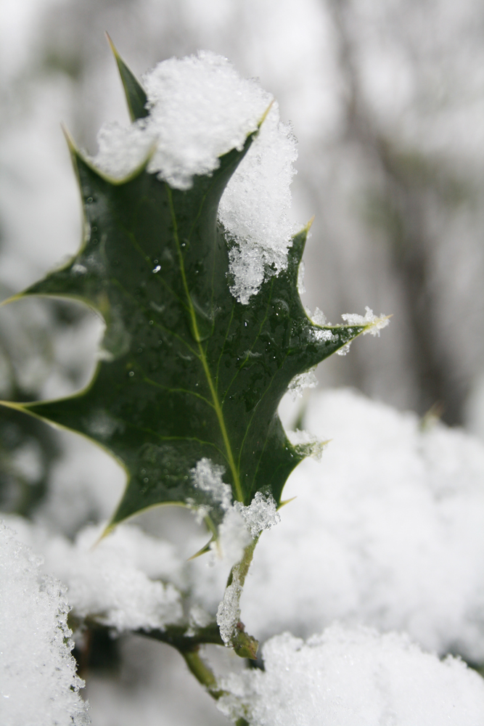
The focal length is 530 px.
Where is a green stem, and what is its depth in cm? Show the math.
Location: (233, 608)
Edge pixels: (236, 653), (253, 539)
Apparent size = sqrt((253 - 236)^2 + (653 - 539)^2) = 115 px
Real size: about 1.4 cm
Depth = focal length * real size / apparent size = 530 * 1.4 / 115 = 6.5 cm
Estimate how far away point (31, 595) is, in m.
0.063
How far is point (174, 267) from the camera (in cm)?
5.6
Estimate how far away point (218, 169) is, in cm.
5.4
